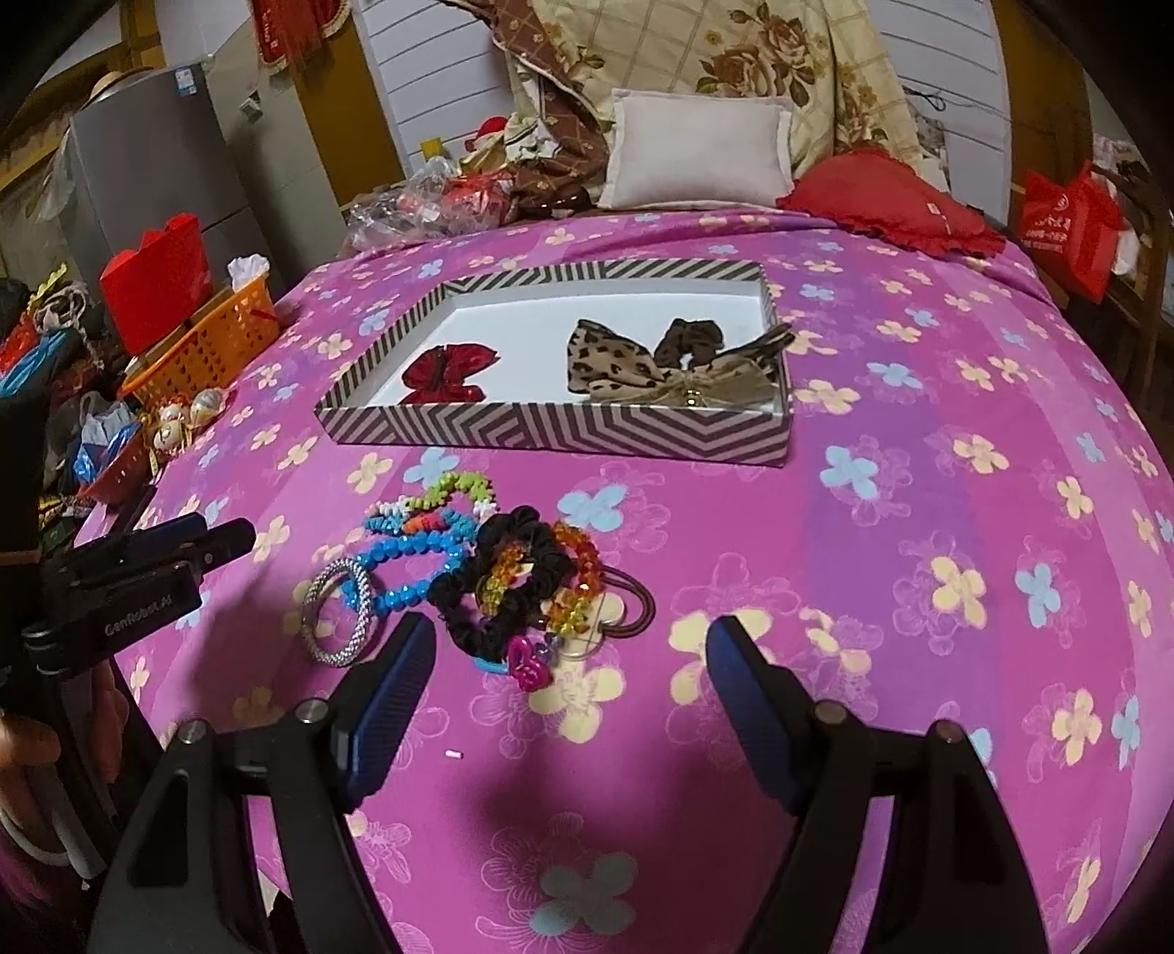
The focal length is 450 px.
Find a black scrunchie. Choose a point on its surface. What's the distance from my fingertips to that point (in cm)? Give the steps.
Where the fingertips would meet: pixel (570, 625), depth ~ 12.9 cm
Black scrunchie: pixel (486, 637), depth ~ 17.5 cm
Ahead = object depth - fingertip depth = 17.5 - 12.9 = 4.6 cm
Right of the fingertips ~ -3.4 cm
Down from the fingertips ~ 1.9 cm
Straight-line distance = sqrt(ahead**2 + right**2 + down**2) = sqrt(4.6**2 + (-3.4)**2 + 1.9**2) = 6.0 cm
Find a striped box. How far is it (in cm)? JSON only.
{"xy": [727, 435], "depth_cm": 21.1}
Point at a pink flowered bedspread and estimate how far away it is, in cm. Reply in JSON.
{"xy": [886, 561], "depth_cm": 16.7}
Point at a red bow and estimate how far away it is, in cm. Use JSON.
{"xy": [438, 376], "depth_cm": 31.6}
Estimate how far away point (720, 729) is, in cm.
14.2
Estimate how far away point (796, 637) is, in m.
0.158
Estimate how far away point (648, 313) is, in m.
0.351
